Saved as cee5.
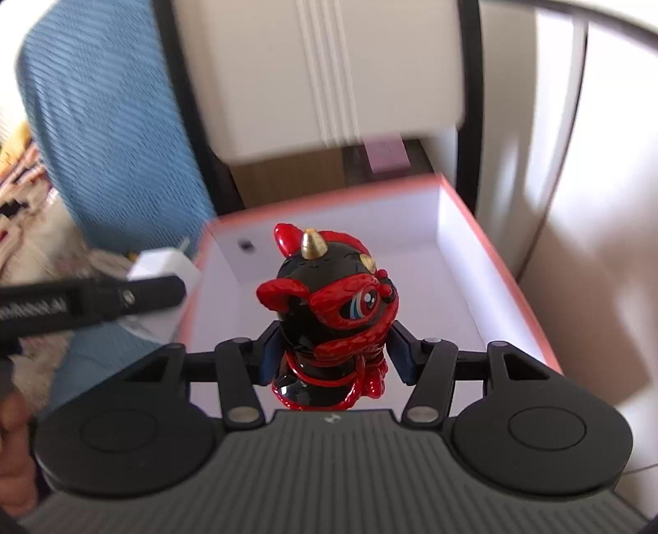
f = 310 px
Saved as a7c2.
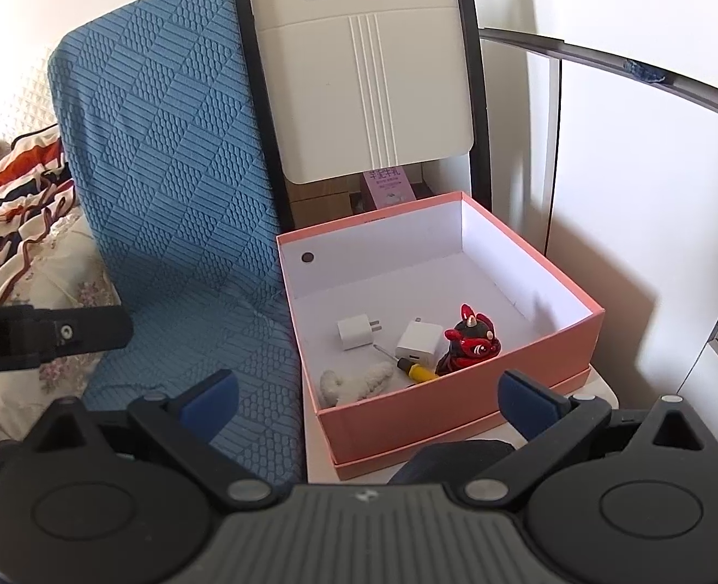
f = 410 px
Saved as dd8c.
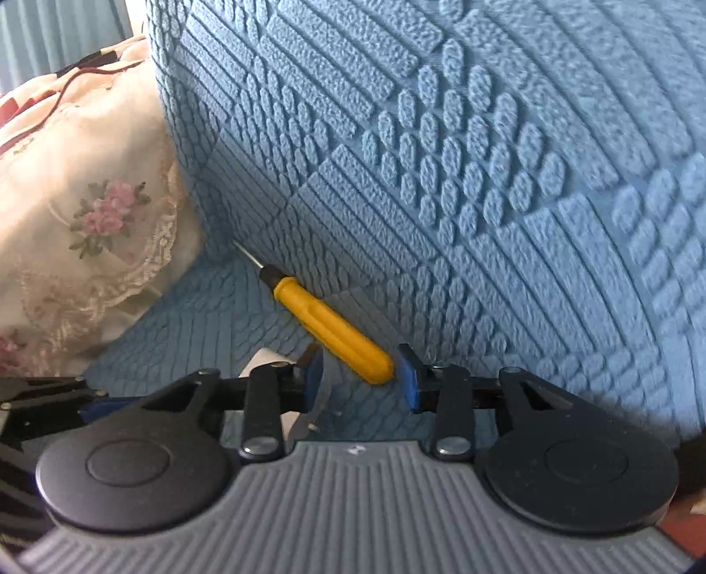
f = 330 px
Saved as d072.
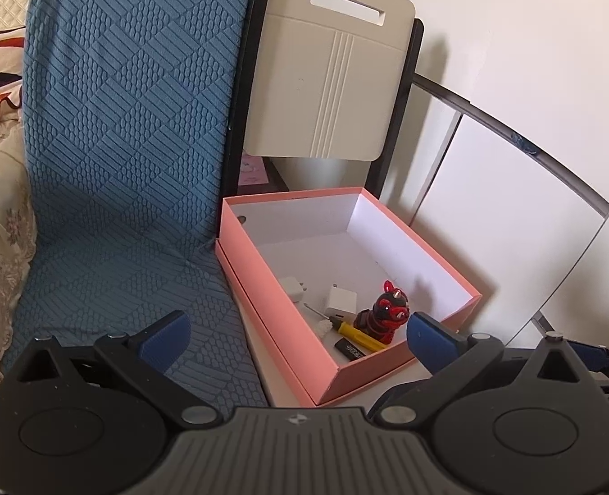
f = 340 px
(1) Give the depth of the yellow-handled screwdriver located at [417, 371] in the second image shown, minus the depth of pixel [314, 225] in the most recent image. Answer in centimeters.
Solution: -23.4 centimetres.
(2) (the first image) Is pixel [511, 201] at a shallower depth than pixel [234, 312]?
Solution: No.
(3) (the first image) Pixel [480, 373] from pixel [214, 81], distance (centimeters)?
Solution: 30.5 centimetres.
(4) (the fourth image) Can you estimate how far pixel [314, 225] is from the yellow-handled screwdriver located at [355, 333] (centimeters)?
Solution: 26.9 centimetres.
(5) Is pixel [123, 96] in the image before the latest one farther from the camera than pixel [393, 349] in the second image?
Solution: No.
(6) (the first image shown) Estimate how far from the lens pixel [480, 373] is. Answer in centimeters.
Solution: 8.0 centimetres.
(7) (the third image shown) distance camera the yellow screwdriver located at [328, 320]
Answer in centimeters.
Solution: 17.7 centimetres.
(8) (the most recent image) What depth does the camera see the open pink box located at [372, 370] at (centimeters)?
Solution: 38.6 centimetres.
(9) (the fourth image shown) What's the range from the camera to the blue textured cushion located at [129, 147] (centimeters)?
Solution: 48.2 centimetres.
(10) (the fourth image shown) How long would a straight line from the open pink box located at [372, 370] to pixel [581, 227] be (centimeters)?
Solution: 41.1 centimetres.
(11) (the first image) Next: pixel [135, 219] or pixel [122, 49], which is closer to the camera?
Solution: Pixel [122, 49].
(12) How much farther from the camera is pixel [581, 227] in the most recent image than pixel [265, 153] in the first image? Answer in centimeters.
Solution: 10.7 centimetres.
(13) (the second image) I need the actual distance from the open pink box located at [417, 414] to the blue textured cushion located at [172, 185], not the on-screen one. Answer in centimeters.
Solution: 46.6 centimetres.
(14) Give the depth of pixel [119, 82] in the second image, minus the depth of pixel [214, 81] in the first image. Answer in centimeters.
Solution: 21.2 centimetres.
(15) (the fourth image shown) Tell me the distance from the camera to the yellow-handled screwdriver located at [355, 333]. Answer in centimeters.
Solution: 50.5 centimetres.
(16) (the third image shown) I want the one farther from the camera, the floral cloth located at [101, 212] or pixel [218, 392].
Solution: The floral cloth located at [101, 212].
